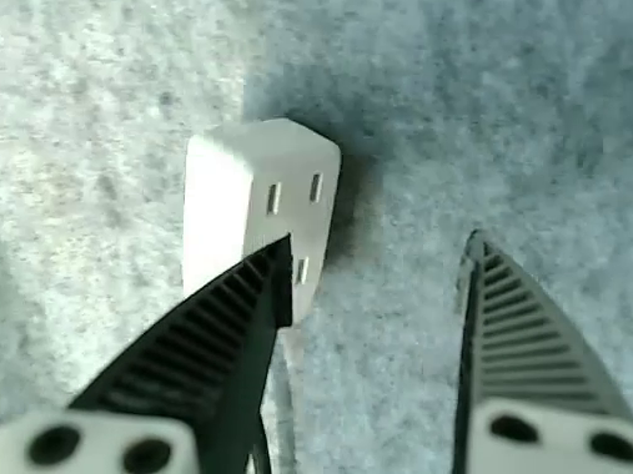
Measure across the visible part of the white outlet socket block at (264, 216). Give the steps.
Actual span ≈ 3.5 cm
Edges: (184, 203), (329, 228)
Span in pixels = sqrt((329 - 184)^2 + (228 - 203)^2) = 147 px
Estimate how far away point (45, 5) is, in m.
0.127
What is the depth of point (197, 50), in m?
0.129
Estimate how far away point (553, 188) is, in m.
0.138
